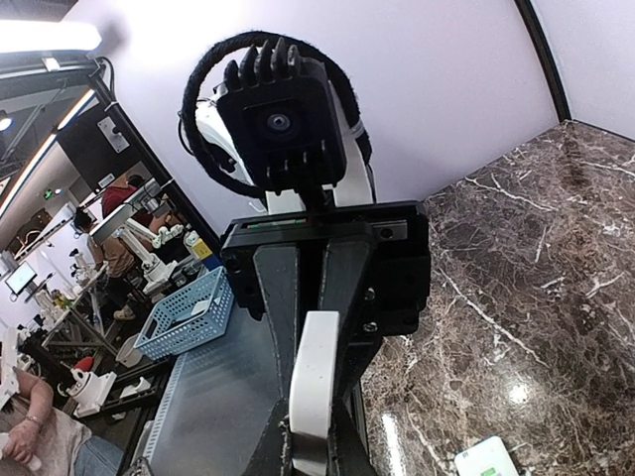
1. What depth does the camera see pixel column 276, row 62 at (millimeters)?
90 millimeters
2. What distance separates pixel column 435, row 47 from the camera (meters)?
0.668 meters
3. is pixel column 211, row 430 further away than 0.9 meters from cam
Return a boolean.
False
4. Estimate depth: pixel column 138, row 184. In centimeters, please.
102.3 centimeters
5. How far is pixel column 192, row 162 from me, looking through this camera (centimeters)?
79.6 centimeters
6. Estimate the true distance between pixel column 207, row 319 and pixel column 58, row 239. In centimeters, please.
369.4 centimeters
